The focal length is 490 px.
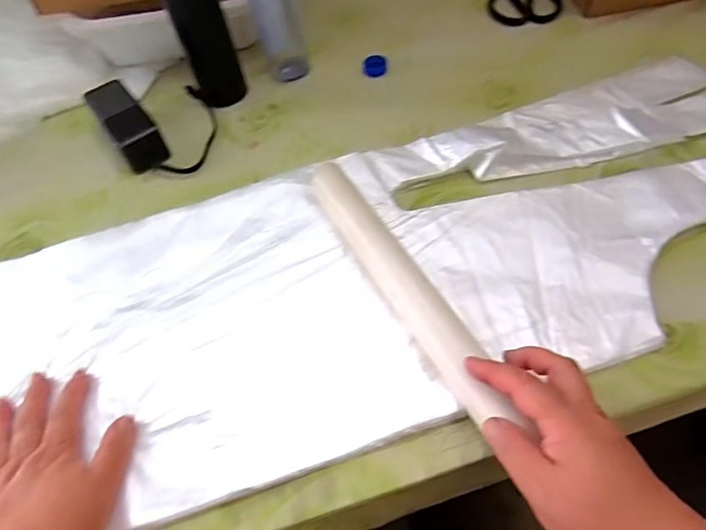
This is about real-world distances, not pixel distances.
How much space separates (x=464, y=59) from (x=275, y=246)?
1.197 feet

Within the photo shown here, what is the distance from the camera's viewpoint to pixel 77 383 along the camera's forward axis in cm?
44.2

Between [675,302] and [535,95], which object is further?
[535,95]

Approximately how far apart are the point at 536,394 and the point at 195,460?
10.51 inches

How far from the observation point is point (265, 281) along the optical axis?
49.6 cm

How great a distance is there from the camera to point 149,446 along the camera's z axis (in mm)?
407

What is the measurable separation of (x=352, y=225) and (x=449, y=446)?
0.698 feet

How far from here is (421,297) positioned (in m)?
0.420

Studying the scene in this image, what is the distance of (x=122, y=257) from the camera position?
512 millimetres

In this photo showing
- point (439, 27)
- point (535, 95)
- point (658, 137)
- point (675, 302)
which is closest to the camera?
point (675, 302)

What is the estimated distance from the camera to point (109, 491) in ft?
1.249

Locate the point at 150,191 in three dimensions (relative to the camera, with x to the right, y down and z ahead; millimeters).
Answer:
(-236, -86, 573)

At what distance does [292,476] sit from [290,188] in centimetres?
29.5

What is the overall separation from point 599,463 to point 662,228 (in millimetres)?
274

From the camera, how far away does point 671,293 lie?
430mm

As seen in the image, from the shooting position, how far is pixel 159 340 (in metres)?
0.468

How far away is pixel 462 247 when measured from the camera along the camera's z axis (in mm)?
482

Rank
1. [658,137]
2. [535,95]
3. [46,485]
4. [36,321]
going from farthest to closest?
[535,95], [658,137], [36,321], [46,485]

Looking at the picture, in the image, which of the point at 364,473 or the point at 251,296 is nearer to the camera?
the point at 364,473

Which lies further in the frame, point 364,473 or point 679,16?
point 679,16

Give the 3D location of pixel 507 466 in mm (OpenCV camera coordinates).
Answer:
(99, 129, 316)

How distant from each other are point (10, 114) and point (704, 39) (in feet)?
2.960

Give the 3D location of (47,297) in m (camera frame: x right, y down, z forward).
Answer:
(-0.306, 0.032, 0.492)
